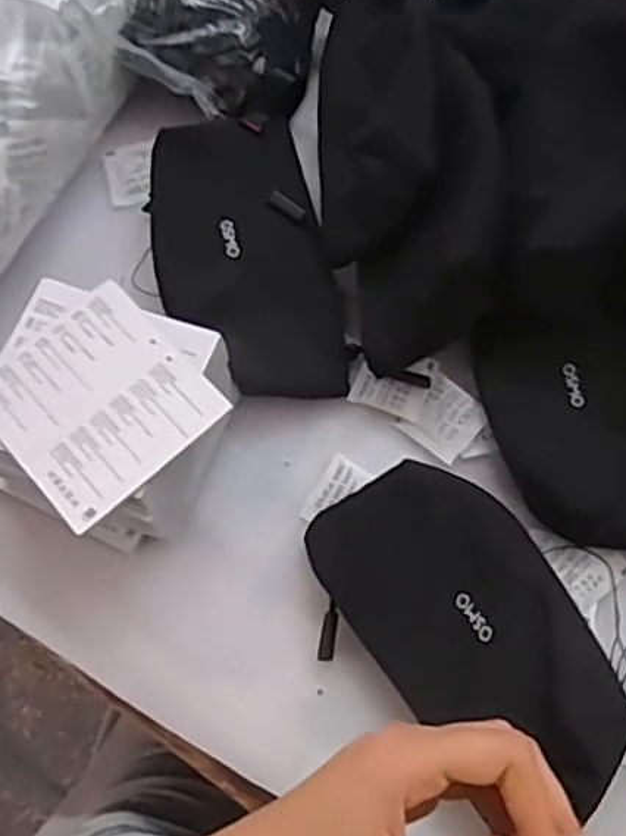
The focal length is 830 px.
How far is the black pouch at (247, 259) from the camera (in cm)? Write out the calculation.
Endpoints: (214, 120), (270, 398)
Real span ≈ 16.3 cm
Span in the image = √((270 − 214)² + (398 − 120)²) = 284 px
Depth = focal length × real span / span in the image = 830 × 16.3 / 284 = 47.6 cm
